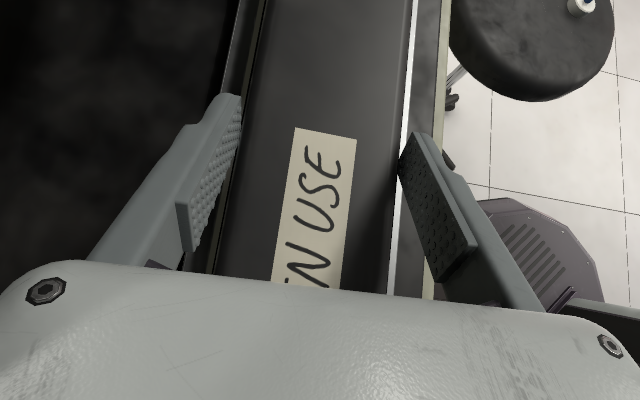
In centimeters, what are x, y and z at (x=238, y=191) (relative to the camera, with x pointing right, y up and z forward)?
(-3.6, 0.4, 12.6)

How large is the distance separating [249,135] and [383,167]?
6.5 cm

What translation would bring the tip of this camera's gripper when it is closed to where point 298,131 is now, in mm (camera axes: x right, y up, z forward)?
(-13, -3, -9)

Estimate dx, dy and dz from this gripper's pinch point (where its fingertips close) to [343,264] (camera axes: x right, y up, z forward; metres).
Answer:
(0.008, -0.063, -0.015)

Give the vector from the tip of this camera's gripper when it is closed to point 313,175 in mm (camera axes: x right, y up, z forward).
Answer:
(-6, -23, -11)

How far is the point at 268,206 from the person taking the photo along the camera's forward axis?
0.126 meters

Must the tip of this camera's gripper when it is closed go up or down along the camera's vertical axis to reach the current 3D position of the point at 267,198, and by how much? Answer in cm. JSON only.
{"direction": "down", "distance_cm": 3.4}

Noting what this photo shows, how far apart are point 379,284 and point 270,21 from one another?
0.449ft

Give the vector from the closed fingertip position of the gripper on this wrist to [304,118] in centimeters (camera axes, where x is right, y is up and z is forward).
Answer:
(-1.0, 0.4, -0.7)

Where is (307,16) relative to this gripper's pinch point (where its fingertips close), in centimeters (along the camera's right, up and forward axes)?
(-0.9, 5.8, 0.2)

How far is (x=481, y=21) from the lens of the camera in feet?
1.486

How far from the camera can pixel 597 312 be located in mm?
654

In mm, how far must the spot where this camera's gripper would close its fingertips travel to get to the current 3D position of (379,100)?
31

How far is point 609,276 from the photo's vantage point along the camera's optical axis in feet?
3.565

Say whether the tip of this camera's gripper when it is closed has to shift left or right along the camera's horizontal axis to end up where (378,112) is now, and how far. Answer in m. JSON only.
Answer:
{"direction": "right", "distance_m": 0.026}

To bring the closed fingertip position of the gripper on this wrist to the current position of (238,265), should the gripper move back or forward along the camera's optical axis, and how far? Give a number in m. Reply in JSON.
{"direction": "back", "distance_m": 0.022}

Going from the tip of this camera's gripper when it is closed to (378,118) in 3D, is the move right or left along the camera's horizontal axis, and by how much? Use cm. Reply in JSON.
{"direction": "right", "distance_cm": 2.6}

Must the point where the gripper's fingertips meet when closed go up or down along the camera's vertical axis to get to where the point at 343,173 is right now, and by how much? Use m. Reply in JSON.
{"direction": "down", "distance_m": 0.022}

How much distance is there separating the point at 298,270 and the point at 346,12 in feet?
0.432

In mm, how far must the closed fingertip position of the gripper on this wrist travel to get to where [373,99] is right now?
29
